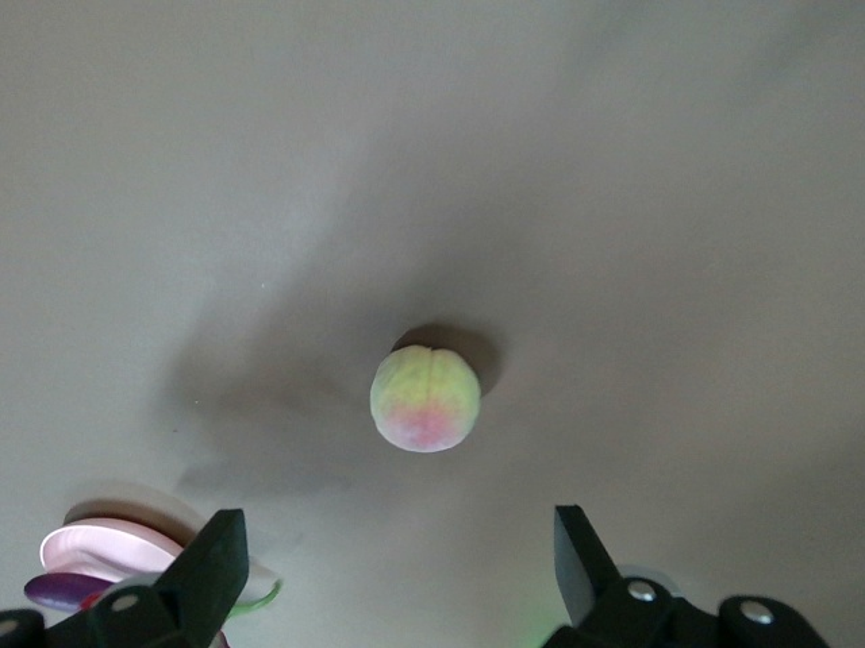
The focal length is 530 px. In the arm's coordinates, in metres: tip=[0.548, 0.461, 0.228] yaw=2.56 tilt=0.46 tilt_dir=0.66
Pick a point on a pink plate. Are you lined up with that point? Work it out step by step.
Pink plate: pixel (103, 547)
Going straight down, the gripper lands at: (468, 242)
Error right in the image: about -0.310 m
Error up in the image: about -0.268 m
Image right, in the arm's axes = (cos(yaw), sin(yaw)) = (cos(2.56), sin(2.56)) = (-0.836, 0.549)
Image up, in the arm's axes = (-sin(yaw), cos(yaw)) = (-0.549, -0.836)
Move = error right * image right + error up * image up = -0.310 * (-0.836, 0.549) + (-0.268) * (-0.549, -0.836) = (0.406, 0.054) m
Target = tip + move = (0.548, 0.461) + (0.406, 0.054) = (0.954, 0.515) m
Distance to move = sqrt(0.406^2 + 0.054^2) = 0.410 m
Lined up (within 0.02 m)? 0.410 >= 0.02, so no
